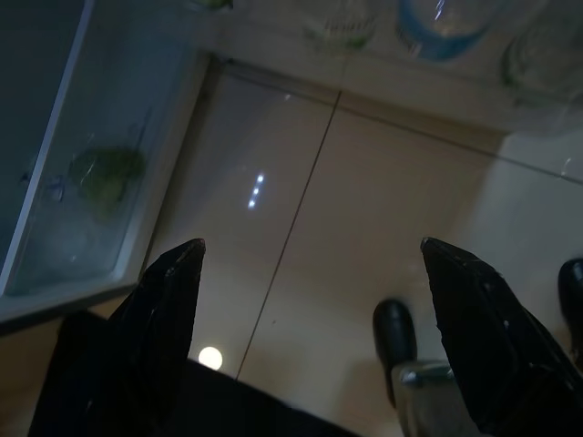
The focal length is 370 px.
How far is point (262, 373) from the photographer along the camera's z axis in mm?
709

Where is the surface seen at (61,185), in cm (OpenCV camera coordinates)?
(-28.7, -4.0, 45.4)

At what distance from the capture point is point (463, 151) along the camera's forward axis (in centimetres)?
62.2

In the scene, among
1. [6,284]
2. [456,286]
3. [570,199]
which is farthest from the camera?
[570,199]

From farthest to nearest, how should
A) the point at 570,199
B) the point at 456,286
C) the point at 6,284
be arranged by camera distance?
the point at 570,199
the point at 6,284
the point at 456,286

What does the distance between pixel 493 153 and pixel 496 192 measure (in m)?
0.065

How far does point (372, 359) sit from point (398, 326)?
0.086 metres

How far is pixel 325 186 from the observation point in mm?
675

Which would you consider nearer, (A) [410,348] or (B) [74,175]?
(B) [74,175]

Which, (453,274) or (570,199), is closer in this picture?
(453,274)

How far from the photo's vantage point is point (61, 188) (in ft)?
1.493

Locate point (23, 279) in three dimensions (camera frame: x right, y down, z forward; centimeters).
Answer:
(-32.5, 7.4, 44.1)

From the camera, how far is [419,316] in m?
0.643

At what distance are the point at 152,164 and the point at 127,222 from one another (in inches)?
4.20

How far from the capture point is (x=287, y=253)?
69.9cm

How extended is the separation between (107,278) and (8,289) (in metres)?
0.184

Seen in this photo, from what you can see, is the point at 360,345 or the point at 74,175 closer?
the point at 74,175

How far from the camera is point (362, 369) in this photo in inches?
26.51

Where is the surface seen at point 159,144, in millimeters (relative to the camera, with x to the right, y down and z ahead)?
(-221, -120, 606)

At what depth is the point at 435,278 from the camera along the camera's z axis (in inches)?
4.04

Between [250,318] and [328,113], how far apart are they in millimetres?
413

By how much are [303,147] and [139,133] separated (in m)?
0.278

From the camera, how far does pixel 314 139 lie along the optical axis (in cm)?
67.5
